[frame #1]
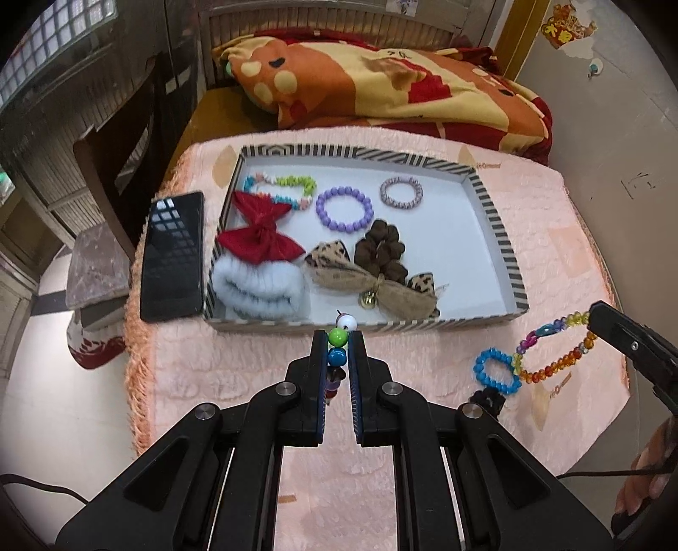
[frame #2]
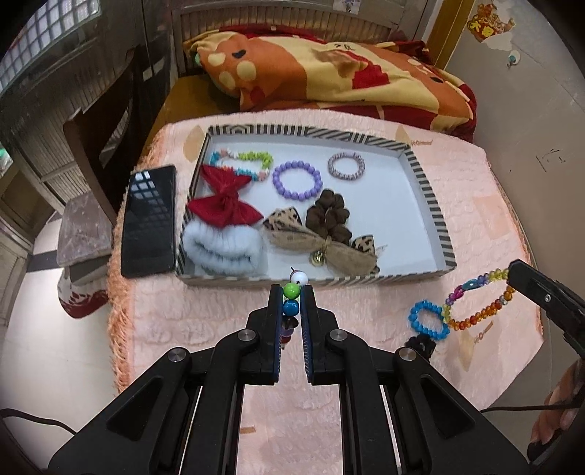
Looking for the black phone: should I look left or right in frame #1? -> left
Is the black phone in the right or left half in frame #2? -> left
